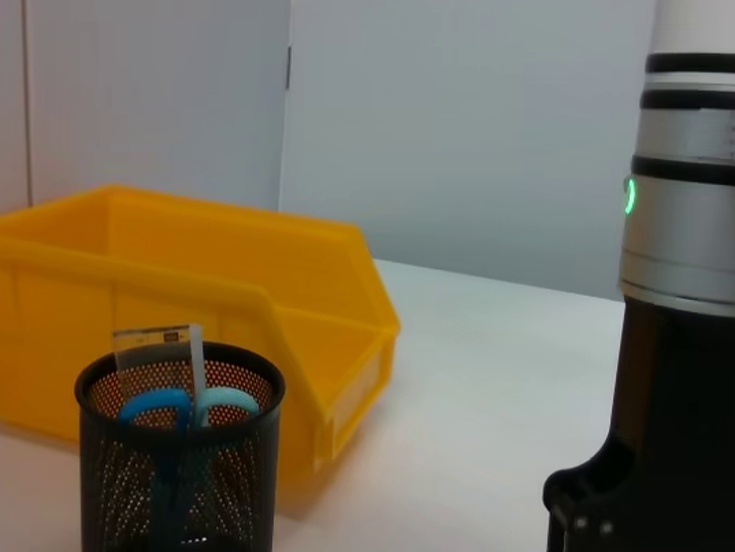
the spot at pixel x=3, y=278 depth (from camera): 447 mm.
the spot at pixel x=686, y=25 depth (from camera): 245 mm.
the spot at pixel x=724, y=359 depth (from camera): 257 mm.
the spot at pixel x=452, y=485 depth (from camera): 474 mm.
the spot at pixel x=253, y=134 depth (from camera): 821 mm.
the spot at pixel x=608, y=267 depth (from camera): 890 mm.
